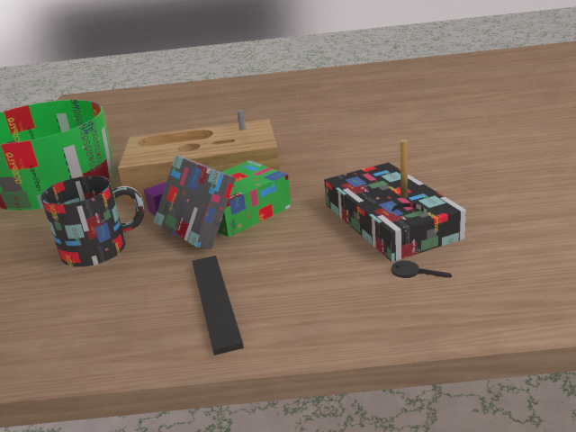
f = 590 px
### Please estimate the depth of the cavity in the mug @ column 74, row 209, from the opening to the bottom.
3 inches

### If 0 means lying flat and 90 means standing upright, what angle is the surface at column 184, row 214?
57°

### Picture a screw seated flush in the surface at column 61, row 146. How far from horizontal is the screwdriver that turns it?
2°

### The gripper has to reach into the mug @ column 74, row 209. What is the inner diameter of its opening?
3 inches

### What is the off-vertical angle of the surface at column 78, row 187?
0°

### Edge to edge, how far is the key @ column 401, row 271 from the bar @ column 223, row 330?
6 inches

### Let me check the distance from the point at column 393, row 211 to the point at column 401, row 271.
3 inches

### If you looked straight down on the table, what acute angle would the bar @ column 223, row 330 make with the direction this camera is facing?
12°

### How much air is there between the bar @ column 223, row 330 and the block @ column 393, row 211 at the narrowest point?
6 inches

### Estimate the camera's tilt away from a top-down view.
63°

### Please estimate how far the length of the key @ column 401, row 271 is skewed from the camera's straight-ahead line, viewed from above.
72°

